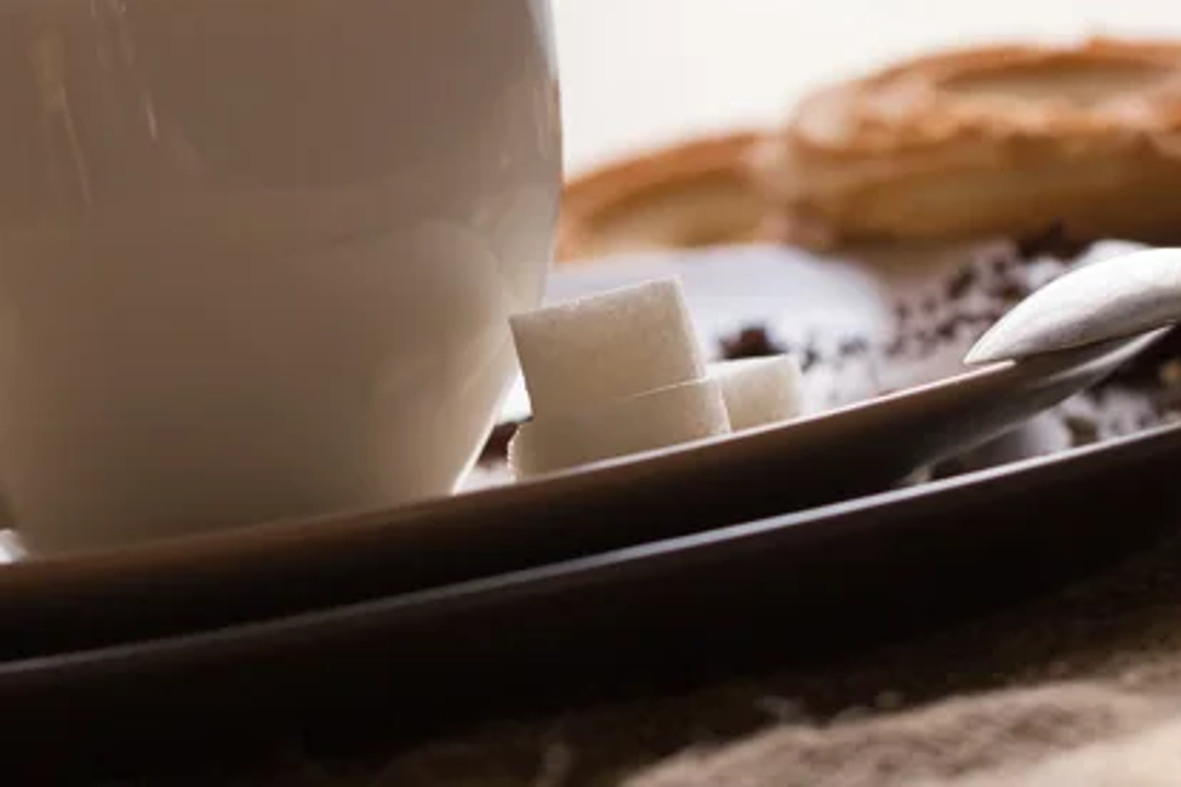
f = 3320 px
Q1. Compute the depth of the pastry near (668, 201) in camera coordinates. Give it in centimetres. Just the number.
A1. 54.8

Q2. Could you tell me how far apart the spot at pixel (446, 283) and the pastry near (668, 201) really are in centimetres? Just the number.
A2. 24.3

Q3. What's the distance from my viewpoint to the spot at pixel (440, 240) in centimetres? Just the number.
A3. 30.6

Q4. Quick one: depth of the spot at pixel (146, 129) in centimetres? Just the number.
A4. 29.3

Q5. What distance is the spot at pixel (446, 283) from the camera at in centimetres? Just the number.
A5. 30.7

